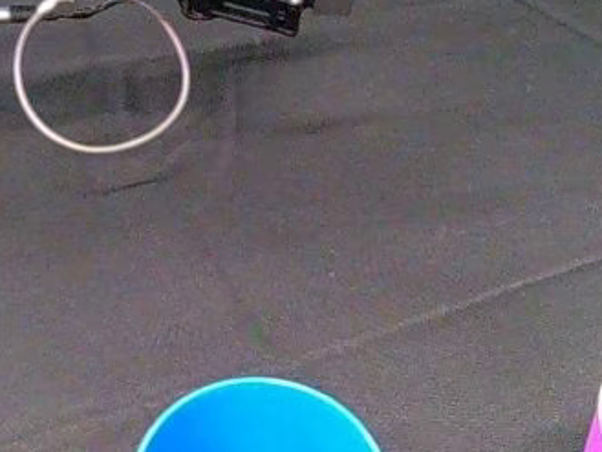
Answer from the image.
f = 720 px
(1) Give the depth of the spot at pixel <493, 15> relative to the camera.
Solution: About 53.9 cm
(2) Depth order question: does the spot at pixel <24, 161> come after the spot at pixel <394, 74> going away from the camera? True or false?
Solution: False
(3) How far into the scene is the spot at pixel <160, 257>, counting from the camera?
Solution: About 33.6 cm
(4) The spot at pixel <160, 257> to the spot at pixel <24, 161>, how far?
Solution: About 11.9 cm
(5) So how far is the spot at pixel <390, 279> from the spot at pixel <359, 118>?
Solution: About 13.6 cm
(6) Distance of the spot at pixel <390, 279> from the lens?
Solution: About 32.8 cm
